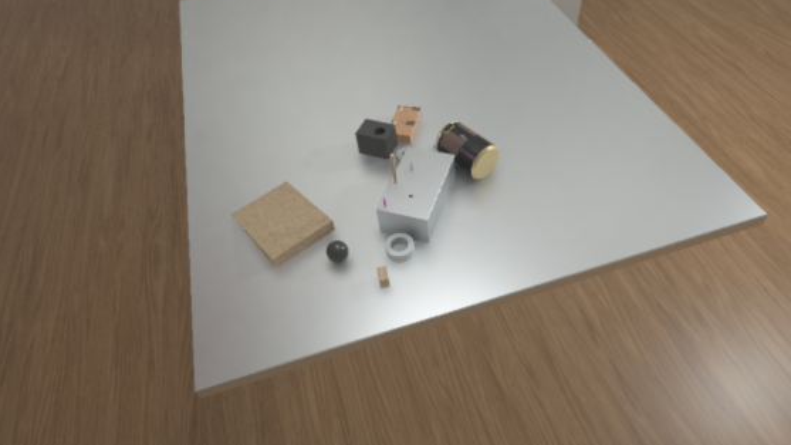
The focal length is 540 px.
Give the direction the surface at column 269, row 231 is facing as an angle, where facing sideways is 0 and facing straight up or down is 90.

~81 deg

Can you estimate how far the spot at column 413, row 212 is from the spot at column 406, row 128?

~11 inches

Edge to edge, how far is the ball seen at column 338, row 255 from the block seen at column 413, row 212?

~3 inches

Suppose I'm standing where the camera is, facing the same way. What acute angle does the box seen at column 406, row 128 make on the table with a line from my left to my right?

~75 deg

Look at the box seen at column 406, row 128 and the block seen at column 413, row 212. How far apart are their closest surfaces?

~3 inches

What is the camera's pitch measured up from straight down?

~40 deg

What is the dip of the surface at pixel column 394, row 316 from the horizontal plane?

~0 deg

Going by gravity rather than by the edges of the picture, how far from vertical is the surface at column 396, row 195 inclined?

~90 deg

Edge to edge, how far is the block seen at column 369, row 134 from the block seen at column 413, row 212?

~2 inches

